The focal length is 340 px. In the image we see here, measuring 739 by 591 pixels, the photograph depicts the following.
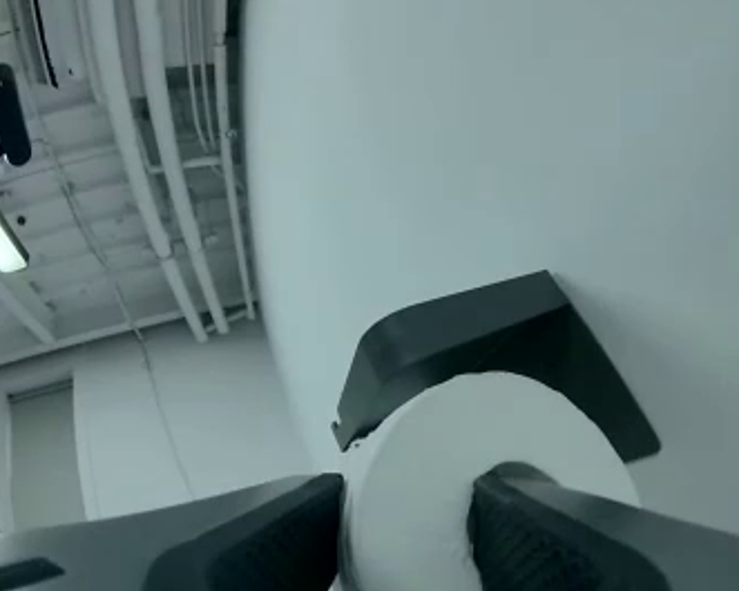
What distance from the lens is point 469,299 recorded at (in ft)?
0.422

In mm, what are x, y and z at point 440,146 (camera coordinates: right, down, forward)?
(45, -98, 206)

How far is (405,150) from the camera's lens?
0.247 m

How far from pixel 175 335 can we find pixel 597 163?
276.2 centimetres

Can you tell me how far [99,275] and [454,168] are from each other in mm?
2537

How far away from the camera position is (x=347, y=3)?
0.907 feet

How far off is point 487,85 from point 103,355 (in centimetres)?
294.8

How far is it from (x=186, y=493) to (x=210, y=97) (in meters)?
2.148

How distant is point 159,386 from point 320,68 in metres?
2.435

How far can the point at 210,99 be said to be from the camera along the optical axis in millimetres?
1255

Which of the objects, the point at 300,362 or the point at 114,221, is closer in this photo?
the point at 300,362

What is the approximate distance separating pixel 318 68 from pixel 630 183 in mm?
404

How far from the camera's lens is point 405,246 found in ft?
0.918

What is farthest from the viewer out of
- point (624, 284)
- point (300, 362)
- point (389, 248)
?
point (300, 362)

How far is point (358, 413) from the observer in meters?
0.156

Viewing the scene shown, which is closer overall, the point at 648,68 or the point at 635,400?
the point at 648,68

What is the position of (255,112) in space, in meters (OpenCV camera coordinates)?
(-0.346, -0.543, 0.928)

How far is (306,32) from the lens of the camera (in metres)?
0.397

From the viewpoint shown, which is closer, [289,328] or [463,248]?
[463,248]

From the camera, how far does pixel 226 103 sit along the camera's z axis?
1189 millimetres

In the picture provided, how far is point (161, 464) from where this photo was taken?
1866 mm

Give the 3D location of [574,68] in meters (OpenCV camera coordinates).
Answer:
(0.083, -0.097, 0.110)

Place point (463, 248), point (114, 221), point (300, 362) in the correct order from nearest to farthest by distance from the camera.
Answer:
point (463, 248)
point (300, 362)
point (114, 221)
